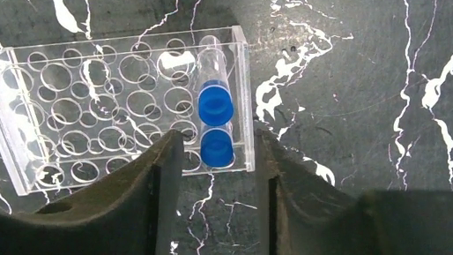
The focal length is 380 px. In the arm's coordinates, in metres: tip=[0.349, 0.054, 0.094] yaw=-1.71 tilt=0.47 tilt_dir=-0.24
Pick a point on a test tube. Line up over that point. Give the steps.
Test tube: pixel (213, 97)
Where the gripper would land: (216, 138)
Error right in the picture ≈ -0.001 m
Error up in the picture ≈ 0.019 m
Picture right, in the arm's axes = (cos(yaw), sin(yaw)) = (cos(-1.71), sin(-1.71)) = (-0.139, -0.990)
Picture up, in the arm's axes = (-sin(yaw), cos(yaw)) = (0.990, -0.139)
Move = error right × picture right + error up × picture up = -0.001 × (-0.139, -0.990) + 0.019 × (0.990, -0.139) = (0.019, -0.002) m
Goal = tip + move = (0.349, 0.054) + (0.019, -0.002) = (0.368, 0.052) m
Length of the move = √(0.019² + (-0.002)²) = 0.019 m
Lined up to begin with (within 0.02 m)? 0.019 < 0.02, so yes
